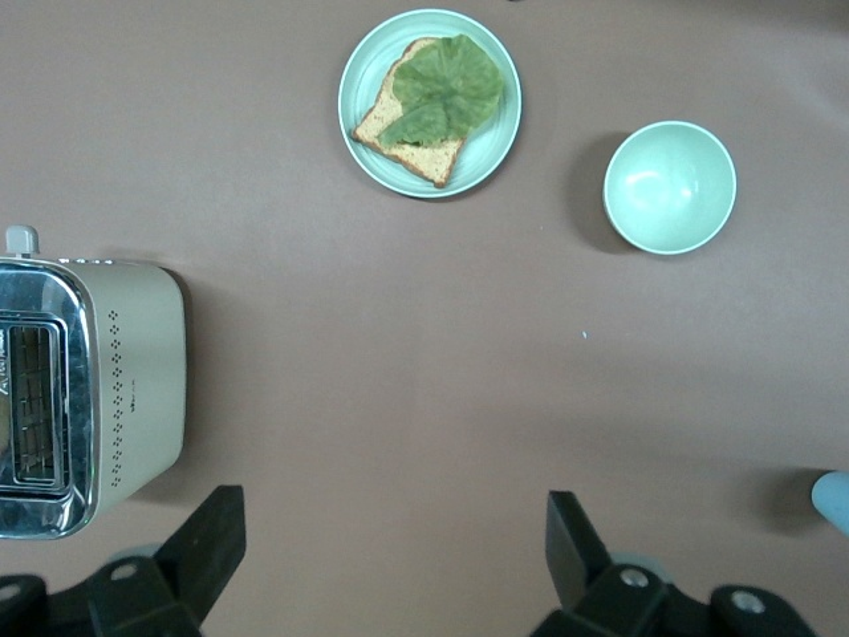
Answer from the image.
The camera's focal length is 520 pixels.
* **the green bowl near <669, 187> width:** 0.132 meters
* **the green bowl near <669, 187> camera range:** 0.567 meters
* **closer to viewer the toaster near <86, 397> vs the plate near <361, 80>:** The toaster
* **estimated 3D distance, the plate near <361, 80> to the green bowl near <669, 187>:** 0.362 meters
